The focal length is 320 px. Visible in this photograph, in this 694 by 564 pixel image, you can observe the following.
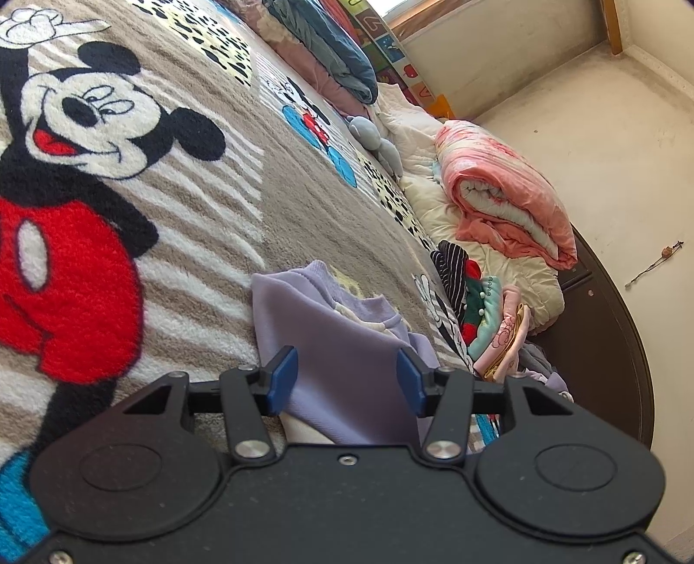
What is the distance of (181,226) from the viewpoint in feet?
0.494

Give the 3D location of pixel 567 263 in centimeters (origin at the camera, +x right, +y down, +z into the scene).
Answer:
(79.4, -5.6, 98.0)

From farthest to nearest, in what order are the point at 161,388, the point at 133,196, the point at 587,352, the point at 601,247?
the point at 601,247, the point at 587,352, the point at 133,196, the point at 161,388

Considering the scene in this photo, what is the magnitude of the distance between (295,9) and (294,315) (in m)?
1.017

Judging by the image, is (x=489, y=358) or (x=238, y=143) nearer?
(x=238, y=143)

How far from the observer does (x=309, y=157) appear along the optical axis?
39.5 cm

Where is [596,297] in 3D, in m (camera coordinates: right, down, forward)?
(0.988, 0.072, 1.010)

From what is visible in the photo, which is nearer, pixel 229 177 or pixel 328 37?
pixel 229 177

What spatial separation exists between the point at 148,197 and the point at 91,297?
0.069m

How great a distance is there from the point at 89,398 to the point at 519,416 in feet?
0.408

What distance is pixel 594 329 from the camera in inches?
38.02

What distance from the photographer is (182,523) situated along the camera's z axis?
36 millimetres

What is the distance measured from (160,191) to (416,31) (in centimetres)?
167.1

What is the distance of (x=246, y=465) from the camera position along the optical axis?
55mm

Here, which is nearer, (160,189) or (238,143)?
(160,189)

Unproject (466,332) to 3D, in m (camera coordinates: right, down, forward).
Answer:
(0.233, 0.105, 0.608)

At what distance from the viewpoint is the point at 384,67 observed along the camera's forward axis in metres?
1.339

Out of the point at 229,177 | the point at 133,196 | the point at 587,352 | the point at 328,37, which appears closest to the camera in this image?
the point at 133,196

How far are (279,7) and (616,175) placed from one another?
1614 millimetres

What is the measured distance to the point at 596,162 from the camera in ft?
3.945

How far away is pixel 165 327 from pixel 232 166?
152 mm

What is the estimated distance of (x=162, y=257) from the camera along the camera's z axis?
0.131 m

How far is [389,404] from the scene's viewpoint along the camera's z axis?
0.496ft
